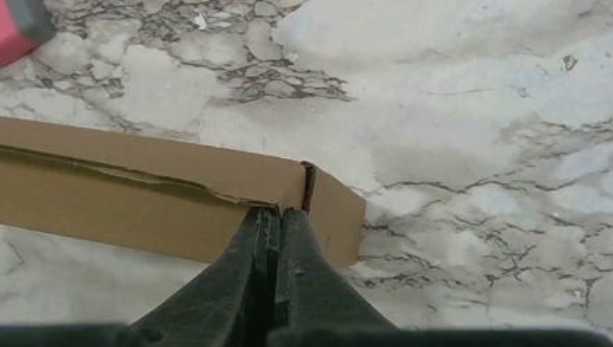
**From where this photo was taken, how far away is the point at [469, 46]?**
287 mm.

**How far into the scene is the point at [406, 160], counting from the camera?**
286 mm.

**From the camera, how far is the point at [452, 271]?**
276 mm.

**How far is the point at [503, 232] from where the picture was taken?**
274 mm.

**how far is the point at [503, 232] from the point at [478, 292] in real life**
29 mm.

**Is the point at [267, 269] nearer than 200 mm to the camera or not? Return a boolean.**
True

